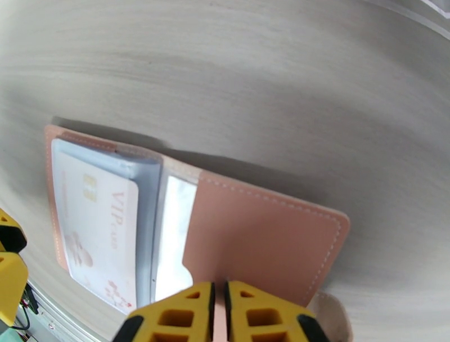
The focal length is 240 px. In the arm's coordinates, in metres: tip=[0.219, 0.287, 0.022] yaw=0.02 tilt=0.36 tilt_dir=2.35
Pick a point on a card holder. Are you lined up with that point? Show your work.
Card holder: at (264, 235)
Spot straight below the gripper: (236, 274)
Offset right in the image ≈ 0.013 m
Offset up in the image ≈ 0.029 m
Image right, in the arm's axes = (cos(yaw), sin(yaw)) = (cos(0.02), sin(0.02)) = (1.000, 0.020)
Image up, in the arm's axes = (-sin(yaw), cos(yaw)) = (-0.020, 1.000)
Move = offset right · image right + offset up · image up = 0.013 · (1.000, 0.020) + 0.029 · (-0.020, 1.000) = (0.012, 0.029) m
Target = tip + move = (0.219, 0.287) + (0.012, 0.029) = (0.231, 0.316) m
Length of the move = √(0.012² + 0.029²) = 0.031 m
Lined up (within 0.02 m)? 0.031 ≥ 0.02, so no
